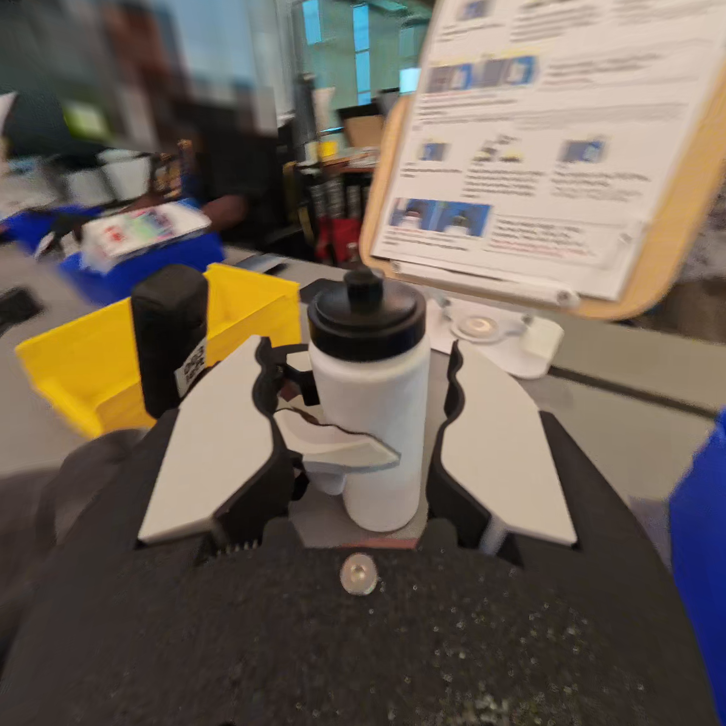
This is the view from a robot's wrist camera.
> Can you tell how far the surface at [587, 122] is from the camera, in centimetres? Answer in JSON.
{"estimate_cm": 30.0}
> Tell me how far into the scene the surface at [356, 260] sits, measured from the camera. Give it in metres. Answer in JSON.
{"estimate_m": 2.645}
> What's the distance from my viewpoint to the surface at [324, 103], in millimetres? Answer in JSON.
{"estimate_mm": 2971}
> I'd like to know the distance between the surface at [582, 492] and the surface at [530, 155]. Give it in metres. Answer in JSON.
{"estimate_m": 0.384}
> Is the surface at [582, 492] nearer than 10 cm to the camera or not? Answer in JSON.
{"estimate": true}
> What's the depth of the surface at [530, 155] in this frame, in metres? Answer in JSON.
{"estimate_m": 0.326}
